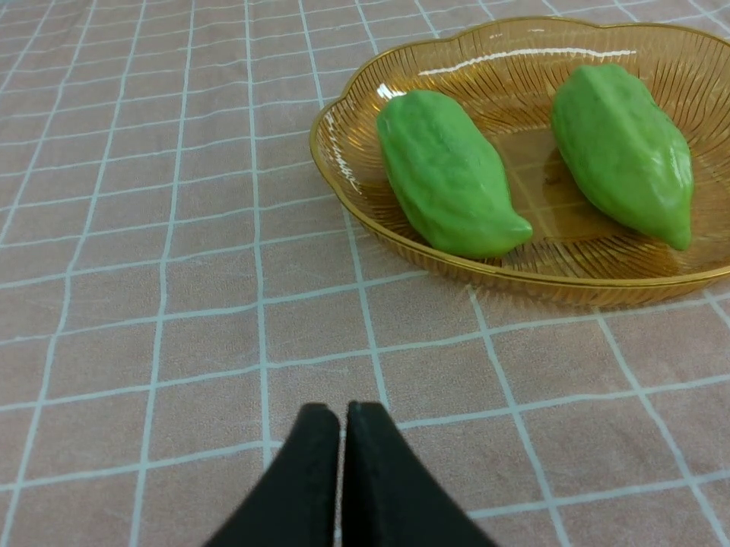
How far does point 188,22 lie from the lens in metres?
0.581

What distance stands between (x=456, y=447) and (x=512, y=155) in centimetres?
19.4

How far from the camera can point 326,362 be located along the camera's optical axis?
28.8 centimetres

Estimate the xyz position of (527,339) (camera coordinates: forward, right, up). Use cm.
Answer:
(28.9, 6.7, -2.7)

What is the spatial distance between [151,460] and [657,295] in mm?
213

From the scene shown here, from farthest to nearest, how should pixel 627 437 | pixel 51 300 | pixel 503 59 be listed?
pixel 503 59
pixel 51 300
pixel 627 437

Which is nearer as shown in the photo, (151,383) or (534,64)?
(151,383)

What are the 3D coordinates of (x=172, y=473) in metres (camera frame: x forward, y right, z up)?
(0.253, -0.072, -0.075)

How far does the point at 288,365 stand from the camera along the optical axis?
0.943ft

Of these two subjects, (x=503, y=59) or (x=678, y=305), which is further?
(x=503, y=59)

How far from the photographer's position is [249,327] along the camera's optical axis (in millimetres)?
306

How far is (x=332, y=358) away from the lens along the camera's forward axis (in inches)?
11.39

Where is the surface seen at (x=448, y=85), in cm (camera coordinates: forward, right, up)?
(41.1, 4.9, 11.1)

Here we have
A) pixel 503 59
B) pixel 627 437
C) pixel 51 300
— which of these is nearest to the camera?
pixel 627 437

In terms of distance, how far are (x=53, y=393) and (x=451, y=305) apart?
17.6 centimetres

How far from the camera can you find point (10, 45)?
0.579 meters

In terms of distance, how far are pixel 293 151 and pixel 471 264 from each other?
16.9 centimetres

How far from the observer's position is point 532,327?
0.294m

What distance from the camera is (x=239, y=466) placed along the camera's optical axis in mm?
253

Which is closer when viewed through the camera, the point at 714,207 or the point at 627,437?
the point at 627,437

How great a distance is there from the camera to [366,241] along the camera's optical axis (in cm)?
34.4

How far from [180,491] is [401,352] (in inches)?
4.07

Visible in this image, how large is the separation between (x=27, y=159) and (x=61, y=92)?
0.091 m
